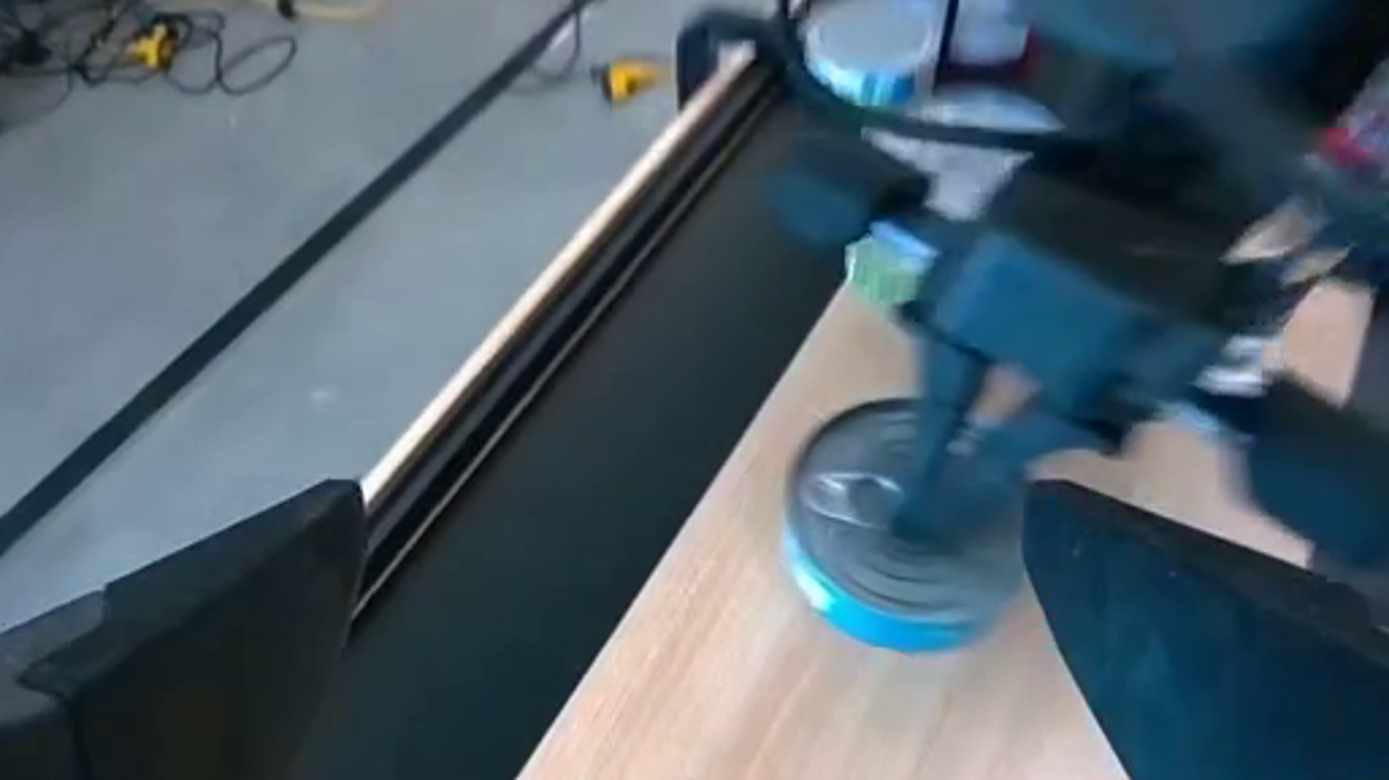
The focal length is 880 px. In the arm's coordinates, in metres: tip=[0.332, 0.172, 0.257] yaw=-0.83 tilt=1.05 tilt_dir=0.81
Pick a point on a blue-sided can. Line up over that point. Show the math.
Blue-sided can: at (897, 556)
Going straight down, the gripper lands: below the picture
Gap right in the picture ≈ 0.061 m
Gap up in the picture ≈ 0.084 m
Picture right, in the arm's axes = (cos(yaw), sin(yaw)) = (cos(-0.83), sin(-0.83)) = (0.675, -0.738)
Picture up, in the arm's axes = (-sin(yaw), cos(yaw)) = (0.738, 0.675)
Move = gap right * picture right + gap up * picture up = 0.061 * (0.675, -0.738) + 0.084 * (0.738, 0.675) = (0.103, 0.012) m
New position = tip + move = (0.332, 0.172) + (0.103, 0.012) = (0.435, 0.184) m
Distance to move = sqrt(0.103^2 + 0.012^2) = 0.104 m
Lined up to begin with (within 0.02 m)? 0.104 >= 0.02, so no
